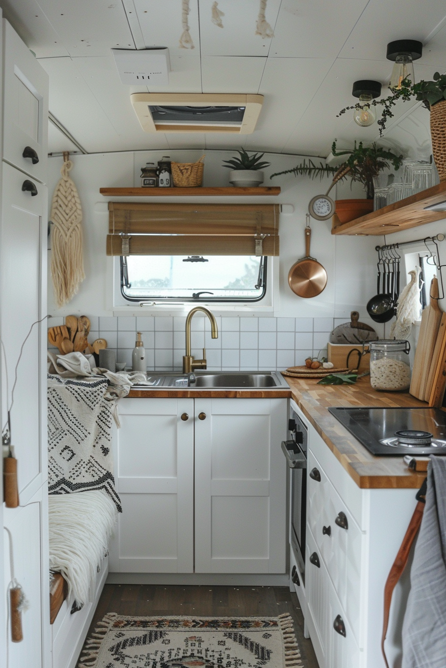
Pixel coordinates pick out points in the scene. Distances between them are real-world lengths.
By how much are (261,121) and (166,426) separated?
1.57m

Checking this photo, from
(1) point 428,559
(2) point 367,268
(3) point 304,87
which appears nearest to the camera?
(1) point 428,559

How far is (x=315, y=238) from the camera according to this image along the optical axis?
3.45 metres

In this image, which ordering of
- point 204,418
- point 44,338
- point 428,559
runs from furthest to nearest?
point 204,418
point 44,338
point 428,559

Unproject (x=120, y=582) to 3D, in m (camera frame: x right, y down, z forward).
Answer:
(-0.52, 1.27, 2.94)

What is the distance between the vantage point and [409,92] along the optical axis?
1.86 m

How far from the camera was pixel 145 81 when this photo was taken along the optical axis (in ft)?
7.14

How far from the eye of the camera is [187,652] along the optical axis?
236 cm

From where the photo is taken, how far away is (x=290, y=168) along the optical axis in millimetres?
3438

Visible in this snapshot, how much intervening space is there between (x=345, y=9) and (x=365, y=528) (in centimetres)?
146

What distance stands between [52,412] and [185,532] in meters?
0.90

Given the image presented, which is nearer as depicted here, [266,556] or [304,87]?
[304,87]

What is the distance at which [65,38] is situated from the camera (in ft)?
6.10

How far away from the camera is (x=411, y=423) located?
2.06 m

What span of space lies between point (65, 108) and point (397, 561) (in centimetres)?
227

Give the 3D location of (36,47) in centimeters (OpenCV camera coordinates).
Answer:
(-63, -97, 194)

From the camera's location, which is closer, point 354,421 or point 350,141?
point 354,421

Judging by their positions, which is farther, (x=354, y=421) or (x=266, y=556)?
(x=266, y=556)

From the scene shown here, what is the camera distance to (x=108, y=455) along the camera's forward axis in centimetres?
274

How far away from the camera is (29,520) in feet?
5.50

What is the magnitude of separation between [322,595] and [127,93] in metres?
2.10

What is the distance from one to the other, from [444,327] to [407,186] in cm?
59

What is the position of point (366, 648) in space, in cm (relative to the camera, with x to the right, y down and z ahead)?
(38, 83, 153)
